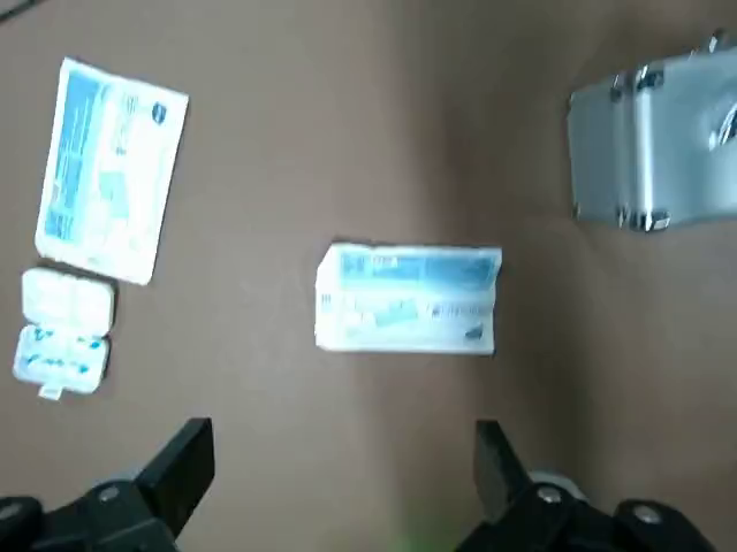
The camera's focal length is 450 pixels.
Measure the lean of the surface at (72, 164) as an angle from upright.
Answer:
roughly 88 degrees
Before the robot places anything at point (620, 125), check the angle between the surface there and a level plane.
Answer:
roughly 88 degrees
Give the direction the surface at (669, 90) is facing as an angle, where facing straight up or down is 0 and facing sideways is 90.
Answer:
roughly 4 degrees
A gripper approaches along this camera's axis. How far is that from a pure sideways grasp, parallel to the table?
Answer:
roughly 78 degrees
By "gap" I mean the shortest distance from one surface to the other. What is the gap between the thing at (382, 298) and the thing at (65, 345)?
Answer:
roughly 263mm
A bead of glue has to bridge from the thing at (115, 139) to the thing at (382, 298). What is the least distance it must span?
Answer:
roughly 207mm
